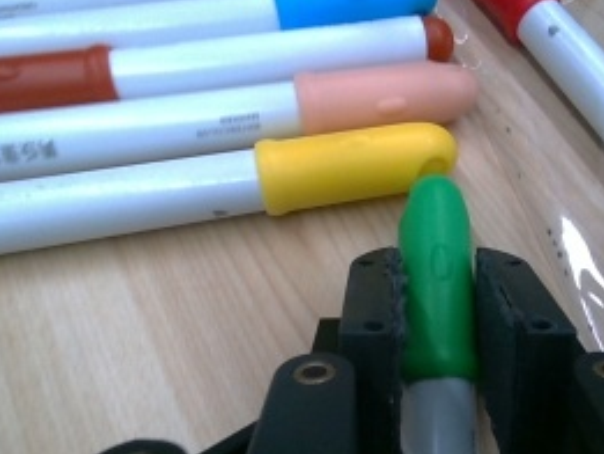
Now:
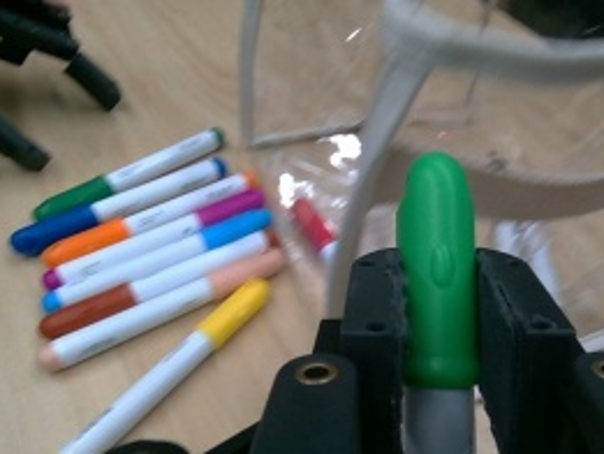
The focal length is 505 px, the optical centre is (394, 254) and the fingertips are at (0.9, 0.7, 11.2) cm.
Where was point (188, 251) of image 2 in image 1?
[246, 21]
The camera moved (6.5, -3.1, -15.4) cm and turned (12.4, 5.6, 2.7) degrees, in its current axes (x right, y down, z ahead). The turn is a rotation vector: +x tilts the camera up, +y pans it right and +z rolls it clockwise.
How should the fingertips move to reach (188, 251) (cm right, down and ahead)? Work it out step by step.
In image 1: (246, 21)
Lens distortion: small
Without the rotation = (246, 21) rotated by (-12.4, -5.6, -2.7) degrees = (195, 146)
Shift in y = 146 - 251 = -105 px
Pixels from centre = 146 - 254 = -108 px
Depth = (focal length * move down - pixels from centre * move ahead) / shift = (505 * (-3.1) - (-108) * (-15.4)) / (-105) = (-1565.5 - 1663.2) / (-105) = -3228.7 / (-105) = 30.7 cm
Right of the camera = (x - centre x) * depth / focal length = (188 - 394) * 30.7 / 505 = -12.5 cm
Down from the camera = (y - centre y) * depth / focal length = (251 - 254) * 30.7 / 505 = -0.2 cm
From the fingertips = (right, down, depth) - fingertips = (-12.5, -0.2, 30.7) - (0.9, 0.7, 11.2) = (-13.4, -0.9, 19.5) cm
If I closed now, would that point be between the fingertips? no
